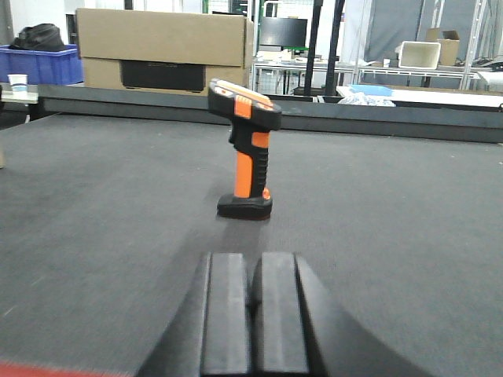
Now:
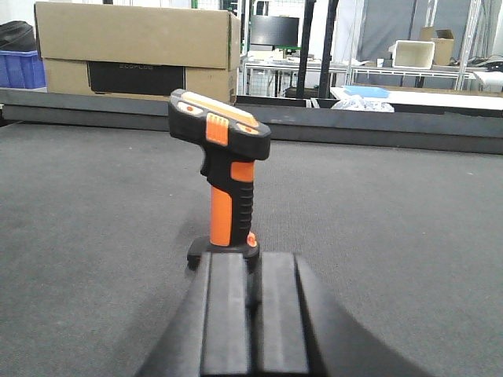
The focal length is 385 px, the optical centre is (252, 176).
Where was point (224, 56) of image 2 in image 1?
[239, 56]
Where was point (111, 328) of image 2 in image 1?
[168, 247]
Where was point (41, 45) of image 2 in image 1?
[80, 46]
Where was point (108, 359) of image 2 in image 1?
[169, 262]
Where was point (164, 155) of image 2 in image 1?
[189, 139]
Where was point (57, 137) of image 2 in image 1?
[95, 125]
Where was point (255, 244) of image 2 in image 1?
[268, 197]
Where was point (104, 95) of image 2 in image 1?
[134, 89]
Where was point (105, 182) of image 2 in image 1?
[144, 159]
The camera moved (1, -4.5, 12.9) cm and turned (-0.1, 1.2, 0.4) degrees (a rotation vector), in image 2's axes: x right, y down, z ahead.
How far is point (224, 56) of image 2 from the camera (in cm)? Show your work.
Match in image 1: (239, 56)
Lens distortion: small
Corrected for the turn = (239, 56) rotated by (0.1, -1.2, -0.4) degrees = (230, 55)
Disparity in x = 230 - 224 = 6 px, too small to triangulate
Estimated depth ≈ 95.8 cm
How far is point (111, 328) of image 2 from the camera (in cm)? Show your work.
Match in image 1: (168, 247)
Lens distortion: small
Corrected for the turn = (168, 247) rotated by (0.1, -1.2, -0.4) degrees = (160, 247)
Disparity in y = 247 - 328 = -81 px
Pixels from centre = 247 - 176 = 71 px
Depth = (focal length × move down - pixels from centre × move ahead) / disparity = (385 × (-4.5) - 71 × 12.9) / (-81) = (-1732.5 - 915.9) / (-81) = -2648.4 / (-81) = 32.7 cm
